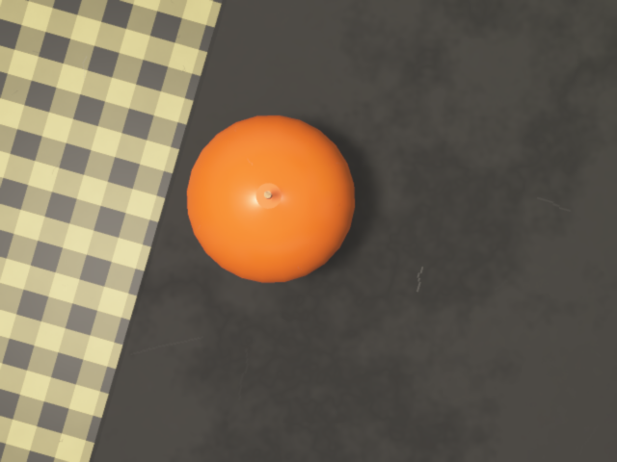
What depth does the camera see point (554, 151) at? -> 473 millimeters
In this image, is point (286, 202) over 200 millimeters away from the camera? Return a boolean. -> true
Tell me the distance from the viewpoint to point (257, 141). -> 421 millimeters
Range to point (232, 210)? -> 417 millimeters
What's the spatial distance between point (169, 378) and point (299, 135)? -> 116 millimeters
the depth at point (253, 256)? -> 423 millimeters
